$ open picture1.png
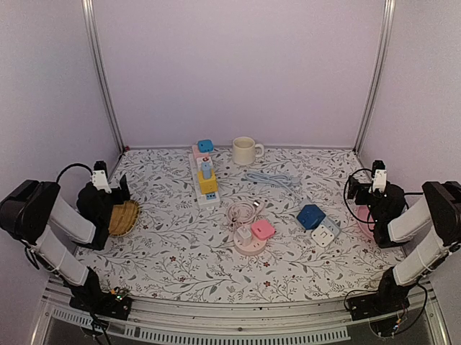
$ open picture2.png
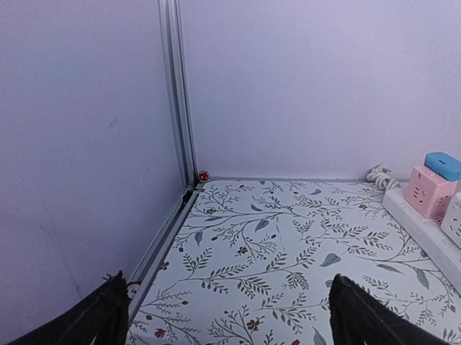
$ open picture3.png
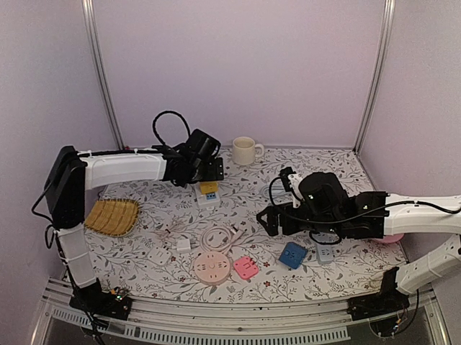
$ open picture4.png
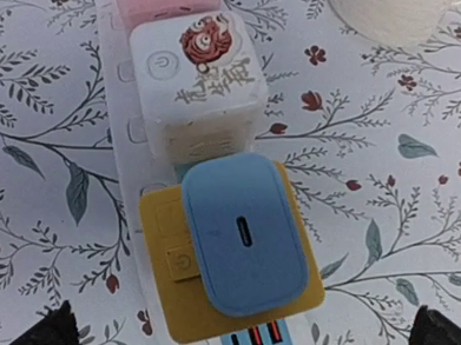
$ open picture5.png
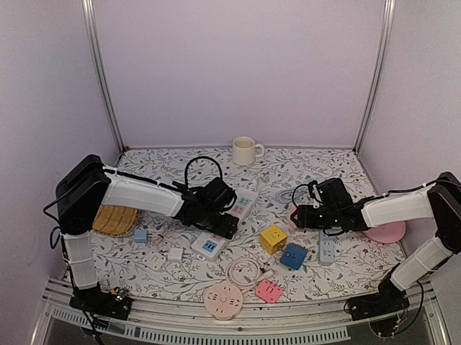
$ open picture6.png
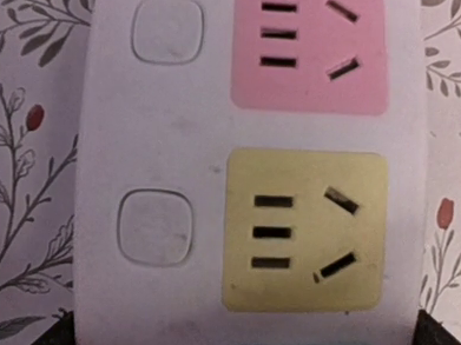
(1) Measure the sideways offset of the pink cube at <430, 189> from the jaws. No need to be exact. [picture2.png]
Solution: right: 286 mm
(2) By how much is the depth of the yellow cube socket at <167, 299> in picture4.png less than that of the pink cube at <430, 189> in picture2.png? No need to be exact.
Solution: 132 mm
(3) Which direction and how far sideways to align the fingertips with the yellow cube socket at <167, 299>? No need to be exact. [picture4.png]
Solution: left: 28 mm
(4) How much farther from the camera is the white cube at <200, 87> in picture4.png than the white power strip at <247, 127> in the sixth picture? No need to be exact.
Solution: 90 mm
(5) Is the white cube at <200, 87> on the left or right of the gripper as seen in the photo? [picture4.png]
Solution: left
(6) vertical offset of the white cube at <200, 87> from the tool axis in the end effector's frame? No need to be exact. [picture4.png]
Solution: up: 32 mm
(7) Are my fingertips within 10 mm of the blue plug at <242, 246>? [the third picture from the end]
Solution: no
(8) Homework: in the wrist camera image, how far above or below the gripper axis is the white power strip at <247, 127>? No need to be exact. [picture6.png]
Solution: up: 54 mm
